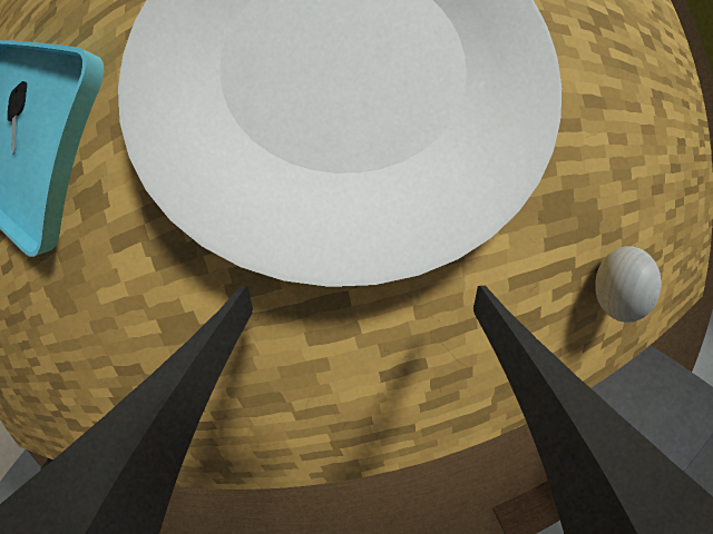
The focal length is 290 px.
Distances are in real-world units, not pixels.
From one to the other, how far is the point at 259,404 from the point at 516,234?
0.174 metres

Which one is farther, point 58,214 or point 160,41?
point 58,214

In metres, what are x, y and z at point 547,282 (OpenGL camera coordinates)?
(0.115, -0.009, -0.148)

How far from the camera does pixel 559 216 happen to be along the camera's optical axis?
0.453 ft

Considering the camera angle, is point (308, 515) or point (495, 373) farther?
point (308, 515)

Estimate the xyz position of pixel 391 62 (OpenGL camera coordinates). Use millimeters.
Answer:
(16, 91, -107)

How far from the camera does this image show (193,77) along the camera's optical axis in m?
0.096

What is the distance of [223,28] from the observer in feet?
0.305

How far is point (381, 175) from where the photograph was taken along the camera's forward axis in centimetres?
12.0

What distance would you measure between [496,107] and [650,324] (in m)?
0.271

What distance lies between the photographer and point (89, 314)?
0.127 metres

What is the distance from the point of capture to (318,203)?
116 millimetres

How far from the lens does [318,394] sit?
0.153 meters

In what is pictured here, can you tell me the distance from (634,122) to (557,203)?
116mm

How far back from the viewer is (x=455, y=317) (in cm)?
14.7

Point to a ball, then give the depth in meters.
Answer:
(627, 284), 0.115 meters

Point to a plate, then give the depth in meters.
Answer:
(340,128), 0.114 meters

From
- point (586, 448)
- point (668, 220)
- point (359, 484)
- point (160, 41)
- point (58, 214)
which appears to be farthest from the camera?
point (359, 484)

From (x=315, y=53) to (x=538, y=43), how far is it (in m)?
0.107
